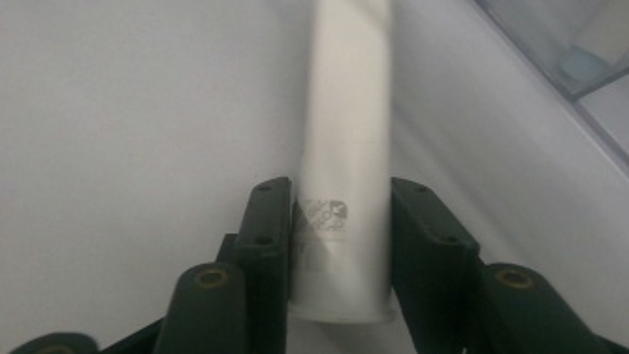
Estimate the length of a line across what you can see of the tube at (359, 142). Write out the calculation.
True size ≈ 1.7 cm
Opposite edges: (306, 142), (388, 142)
Size in pixels = 388 − 306 = 82 px
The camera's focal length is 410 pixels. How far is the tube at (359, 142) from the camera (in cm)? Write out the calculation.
Distance from the camera = focal length × true size / size in pixels = 410 × 1.7 / 82 = 8.5 cm
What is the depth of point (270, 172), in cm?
11.5
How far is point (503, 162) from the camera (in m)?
0.12
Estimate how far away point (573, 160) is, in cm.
11.6
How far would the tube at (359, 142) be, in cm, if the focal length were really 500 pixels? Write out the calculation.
Distance from the camera = focal length × true size / size in pixels = 500 × 1.7 / 82 = 10.4 cm
